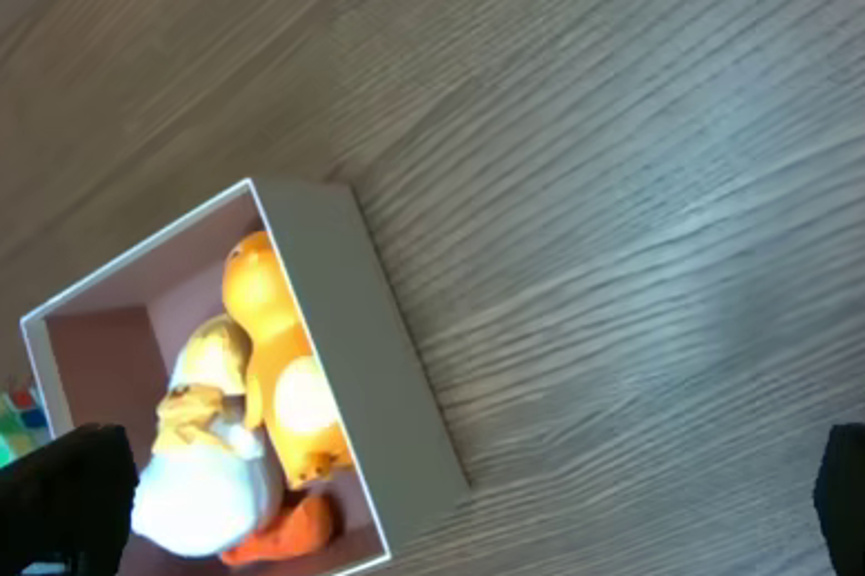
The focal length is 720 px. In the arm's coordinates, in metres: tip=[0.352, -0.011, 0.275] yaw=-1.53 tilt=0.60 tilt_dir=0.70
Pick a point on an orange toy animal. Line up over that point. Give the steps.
Orange toy animal: at (290, 405)
Where the gripper would land: (691, 290)
Gap right in the picture: about -0.191 m
Gap up in the picture: about -0.060 m
Picture right, in the arm's axes = (cos(yaw), sin(yaw)) = (cos(-1.53), sin(-1.53)) = (0.041, -0.999)
Picture up, in the arm's axes = (-sin(yaw), cos(yaw)) = (0.999, 0.041)
Move = gap right * picture right + gap up * picture up = -0.191 * (0.041, -0.999) + (-0.060) * (0.999, 0.041) = (-0.068, 0.188) m
New position = tip + move = (0.352, -0.011) + (-0.068, 0.188) = (0.284, 0.177) m
Distance to move = sqrt((-0.068)^2 + 0.188^2) = 0.200 m
Lined up already (within 0.02 m)? 0.200 >= 0.02, so no
